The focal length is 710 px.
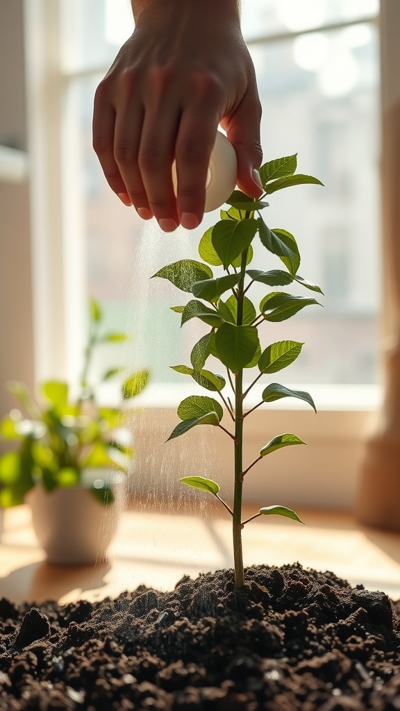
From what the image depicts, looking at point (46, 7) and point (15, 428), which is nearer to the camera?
point (15, 428)

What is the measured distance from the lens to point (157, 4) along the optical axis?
0.62m

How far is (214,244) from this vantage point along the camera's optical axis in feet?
1.90

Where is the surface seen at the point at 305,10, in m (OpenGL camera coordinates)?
(0.27, 0.87, -1.80)

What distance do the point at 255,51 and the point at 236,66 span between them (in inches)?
55.7

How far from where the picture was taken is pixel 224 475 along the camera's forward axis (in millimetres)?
718

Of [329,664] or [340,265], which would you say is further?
[340,265]

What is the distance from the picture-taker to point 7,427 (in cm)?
151

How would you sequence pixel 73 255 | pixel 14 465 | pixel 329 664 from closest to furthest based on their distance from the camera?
pixel 329 664 < pixel 14 465 < pixel 73 255

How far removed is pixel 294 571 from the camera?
29.2 inches

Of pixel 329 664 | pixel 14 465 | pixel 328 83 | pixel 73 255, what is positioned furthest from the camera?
pixel 73 255

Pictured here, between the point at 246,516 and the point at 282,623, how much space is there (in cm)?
84

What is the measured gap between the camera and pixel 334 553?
117 centimetres

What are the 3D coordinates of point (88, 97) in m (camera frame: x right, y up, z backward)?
(-0.33, 0.76, -2.11)

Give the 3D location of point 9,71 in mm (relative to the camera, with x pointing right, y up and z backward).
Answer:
(-532, 792, -1982)

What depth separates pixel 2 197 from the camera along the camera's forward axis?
200 centimetres

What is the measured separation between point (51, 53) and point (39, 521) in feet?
4.67

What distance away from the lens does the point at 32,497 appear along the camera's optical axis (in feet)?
4.28

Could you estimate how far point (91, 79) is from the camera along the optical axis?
6.82 feet

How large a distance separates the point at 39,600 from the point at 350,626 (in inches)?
19.4

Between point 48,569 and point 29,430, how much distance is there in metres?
0.35

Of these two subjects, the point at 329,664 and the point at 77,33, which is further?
the point at 77,33

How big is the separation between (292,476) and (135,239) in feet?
2.88
